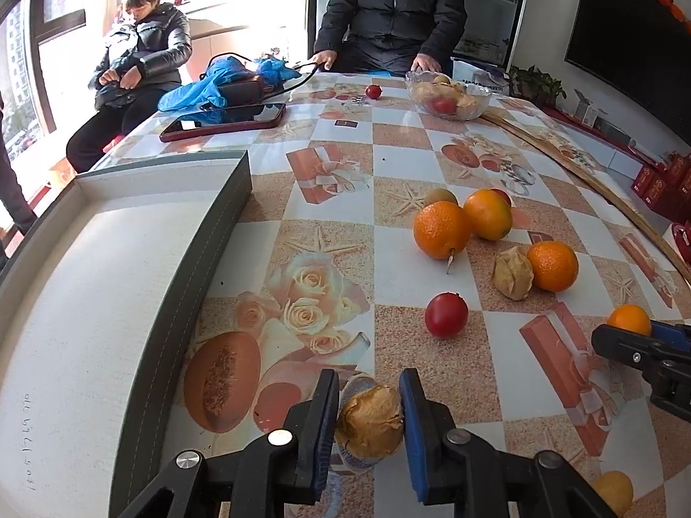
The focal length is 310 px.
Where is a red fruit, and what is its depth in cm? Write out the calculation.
Location: (445, 313)
Endpoints: (446, 293), (446, 337)
Apparent size = 337 - 293 = 44 px
Actual size ~ 2.2 cm
Depth = focal length * actual size / apparent size = 310 * 2.2 / 44 = 15.5 cm
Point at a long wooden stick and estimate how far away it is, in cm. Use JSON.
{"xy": [495, 119], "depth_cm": 37.6}
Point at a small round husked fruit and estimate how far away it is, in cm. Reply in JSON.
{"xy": [443, 193], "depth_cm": 19.7}
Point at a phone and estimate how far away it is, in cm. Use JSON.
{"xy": [250, 116], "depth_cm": 30.8}
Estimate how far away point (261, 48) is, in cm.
88.6
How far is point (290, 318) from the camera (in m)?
0.156
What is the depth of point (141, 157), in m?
0.264
